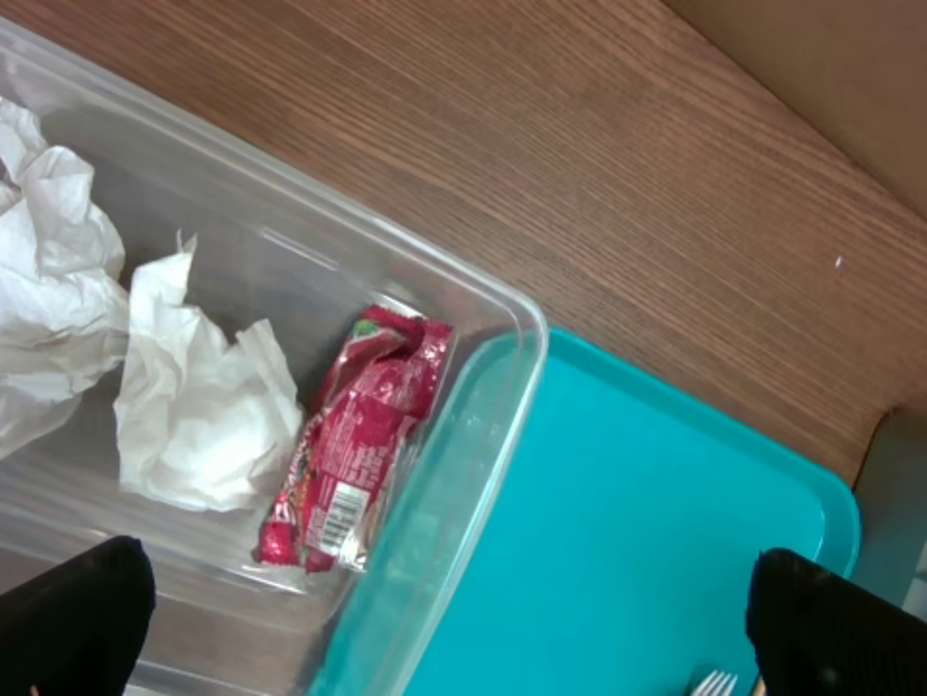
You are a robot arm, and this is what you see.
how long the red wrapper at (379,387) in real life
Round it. 5 inches
